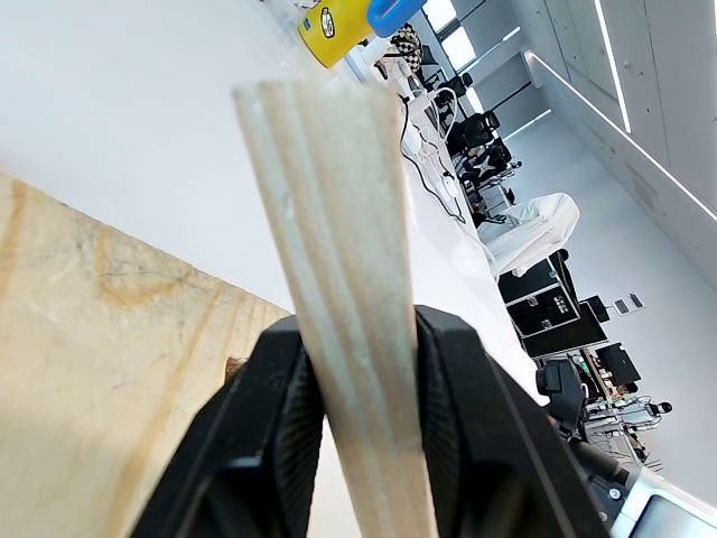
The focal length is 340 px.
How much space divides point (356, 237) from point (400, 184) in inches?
0.50

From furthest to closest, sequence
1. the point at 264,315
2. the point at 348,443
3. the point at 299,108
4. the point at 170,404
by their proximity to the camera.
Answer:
the point at 264,315 → the point at 170,404 → the point at 348,443 → the point at 299,108

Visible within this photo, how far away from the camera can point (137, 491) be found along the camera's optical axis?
0.295 feet

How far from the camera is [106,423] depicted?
0.091 meters

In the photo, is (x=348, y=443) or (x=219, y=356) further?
(x=219, y=356)

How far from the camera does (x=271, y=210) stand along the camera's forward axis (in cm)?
6.2

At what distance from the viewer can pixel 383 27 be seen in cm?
42.6

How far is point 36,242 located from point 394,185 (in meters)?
0.103

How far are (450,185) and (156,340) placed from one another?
3.034 feet

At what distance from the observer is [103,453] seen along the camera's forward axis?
8.8 cm

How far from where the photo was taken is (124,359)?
0.100 m

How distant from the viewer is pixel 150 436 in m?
0.097

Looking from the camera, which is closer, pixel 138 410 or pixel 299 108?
pixel 299 108

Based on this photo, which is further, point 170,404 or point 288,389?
point 170,404

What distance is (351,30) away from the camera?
1.500 feet

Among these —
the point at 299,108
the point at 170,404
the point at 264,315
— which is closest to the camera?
the point at 299,108

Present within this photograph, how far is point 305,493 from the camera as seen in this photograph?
2.59 inches

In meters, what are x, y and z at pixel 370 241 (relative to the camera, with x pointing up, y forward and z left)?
(0.010, 0.064, -0.001)

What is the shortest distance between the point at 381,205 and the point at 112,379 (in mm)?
91

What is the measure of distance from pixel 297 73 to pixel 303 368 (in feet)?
1.393

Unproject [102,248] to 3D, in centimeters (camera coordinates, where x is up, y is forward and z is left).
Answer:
(1.4, 10.8, 8.4)

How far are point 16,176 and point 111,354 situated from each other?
78 mm

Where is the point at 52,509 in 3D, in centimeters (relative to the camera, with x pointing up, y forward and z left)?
(-4.9, 7.5, 7.1)
